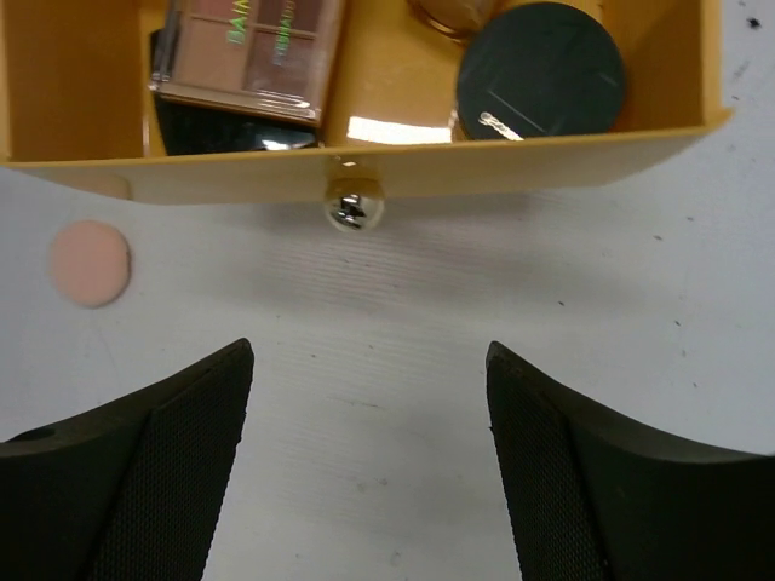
does the gripper need to shift left to line up with the round black compact located at 541,72
Answer:
No
does the gripper need to shift left to line up with the drawer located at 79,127
Answer:
Yes
How far ahead, along the approach direction, is the round black compact located at 541,72 from the gripper fingers? Measure in centimeters. Reply in plain English.
Answer:
About 9.4 centimetres.
How far past the fingertips, in the pointing direction, is the drawer? Measure in centimeters. Reply in plain English.
Answer:
Roughly 8.1 centimetres.
